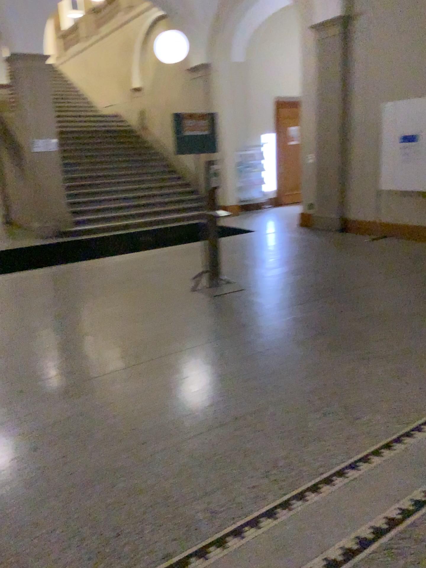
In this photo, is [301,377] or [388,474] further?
[301,377]

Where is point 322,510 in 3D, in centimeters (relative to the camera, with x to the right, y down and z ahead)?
(43, 92, 187)

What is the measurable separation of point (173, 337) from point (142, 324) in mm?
461

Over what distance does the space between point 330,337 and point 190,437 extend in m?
1.61

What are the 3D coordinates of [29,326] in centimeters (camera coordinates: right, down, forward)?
(-164, 43, 423)

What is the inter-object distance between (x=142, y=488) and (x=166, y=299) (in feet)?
9.21

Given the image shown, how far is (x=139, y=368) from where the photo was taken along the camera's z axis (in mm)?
3260

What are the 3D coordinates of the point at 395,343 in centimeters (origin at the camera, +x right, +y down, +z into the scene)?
(133, 48, 343)

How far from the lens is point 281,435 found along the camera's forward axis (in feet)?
7.87

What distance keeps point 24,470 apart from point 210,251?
3.12 metres

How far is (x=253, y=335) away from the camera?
3.74m

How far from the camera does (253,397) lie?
110 inches

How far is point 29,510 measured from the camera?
1.98m

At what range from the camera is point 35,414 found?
2742mm

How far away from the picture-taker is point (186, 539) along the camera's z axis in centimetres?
177

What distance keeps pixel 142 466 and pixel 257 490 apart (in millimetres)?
565

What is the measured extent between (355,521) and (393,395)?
1.08 metres

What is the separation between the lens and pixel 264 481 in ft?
6.76

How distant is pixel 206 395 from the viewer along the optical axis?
2846mm
